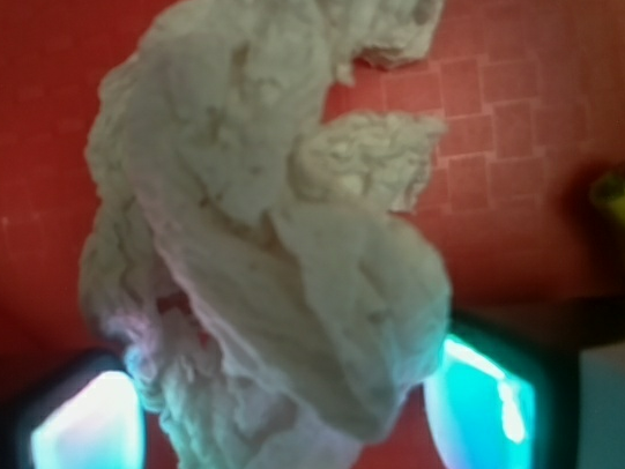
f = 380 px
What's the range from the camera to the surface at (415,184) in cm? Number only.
6.6

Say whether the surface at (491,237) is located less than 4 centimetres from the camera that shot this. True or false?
false

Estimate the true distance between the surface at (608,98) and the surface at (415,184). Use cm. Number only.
3.6

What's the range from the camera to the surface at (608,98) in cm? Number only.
6.4

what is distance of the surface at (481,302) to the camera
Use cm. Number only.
7.0

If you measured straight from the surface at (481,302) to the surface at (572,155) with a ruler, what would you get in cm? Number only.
3.0

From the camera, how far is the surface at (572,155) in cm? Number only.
6.5

